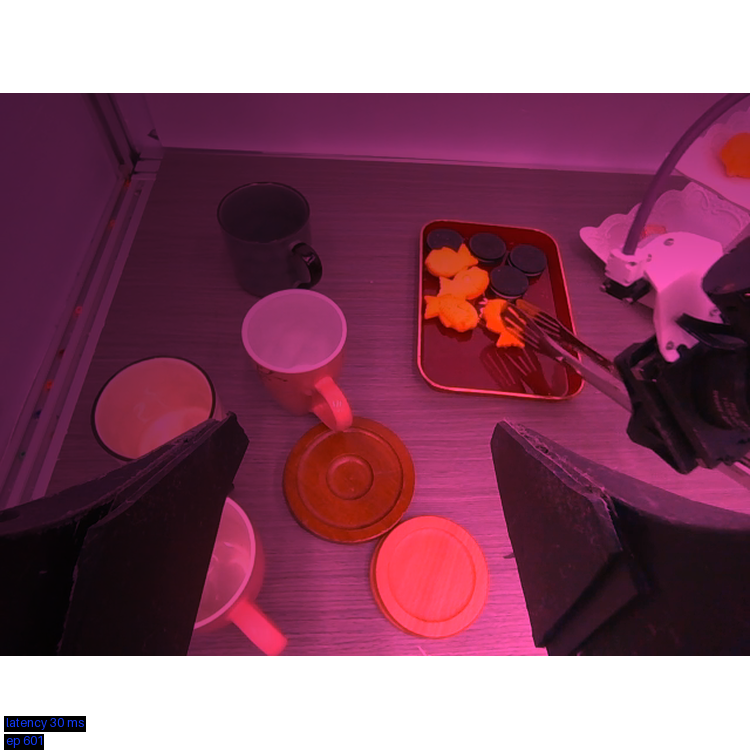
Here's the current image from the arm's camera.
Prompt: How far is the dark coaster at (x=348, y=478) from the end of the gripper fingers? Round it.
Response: 25cm

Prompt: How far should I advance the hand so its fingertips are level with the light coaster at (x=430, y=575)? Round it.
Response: 3cm

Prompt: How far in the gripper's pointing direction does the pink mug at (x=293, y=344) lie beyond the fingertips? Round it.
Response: 21cm

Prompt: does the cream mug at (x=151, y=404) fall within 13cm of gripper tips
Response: no

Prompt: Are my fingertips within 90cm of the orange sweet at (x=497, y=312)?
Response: yes

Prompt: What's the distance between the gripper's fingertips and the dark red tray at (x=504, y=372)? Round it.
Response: 35cm

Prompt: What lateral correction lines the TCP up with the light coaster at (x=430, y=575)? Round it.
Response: 5cm to the right

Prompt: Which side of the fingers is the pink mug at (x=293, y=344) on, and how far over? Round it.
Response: 7cm to the left

